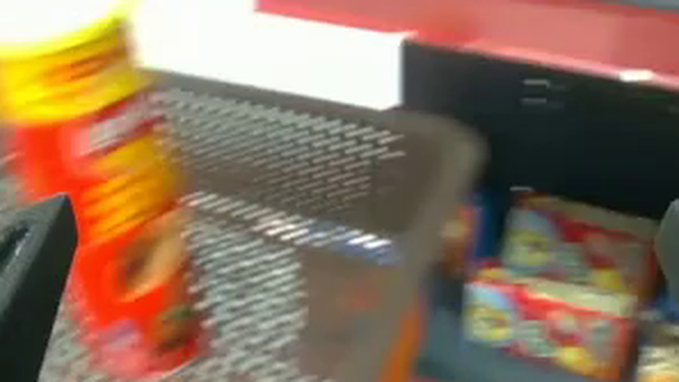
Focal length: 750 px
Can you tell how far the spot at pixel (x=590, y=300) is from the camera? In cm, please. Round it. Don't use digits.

seventy-two centimetres

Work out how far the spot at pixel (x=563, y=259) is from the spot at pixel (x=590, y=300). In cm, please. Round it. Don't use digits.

six centimetres

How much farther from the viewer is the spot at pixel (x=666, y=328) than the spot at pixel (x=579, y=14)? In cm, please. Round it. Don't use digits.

sixteen centimetres

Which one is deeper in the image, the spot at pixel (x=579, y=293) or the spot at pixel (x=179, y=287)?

the spot at pixel (x=579, y=293)

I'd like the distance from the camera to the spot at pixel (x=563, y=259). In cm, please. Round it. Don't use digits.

seventy-six centimetres

